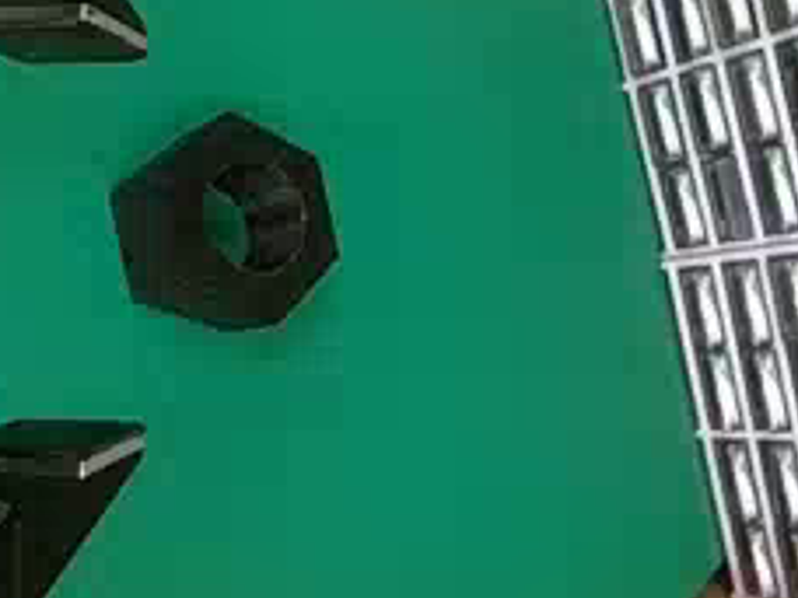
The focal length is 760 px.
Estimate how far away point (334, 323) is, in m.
0.418
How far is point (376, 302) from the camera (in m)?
0.443
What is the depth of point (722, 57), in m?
0.627
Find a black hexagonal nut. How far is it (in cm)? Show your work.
Position in the image: (236, 159)
Endpoints: (120, 246), (326, 203)
Span in the image = √((326 - 120)² + (246 - 203)²) = 210 px
Physical span ≈ 9.3 cm
Depth = focal length × physical span / span in the image = 760 × 9.3 / 210 = 33.7 cm
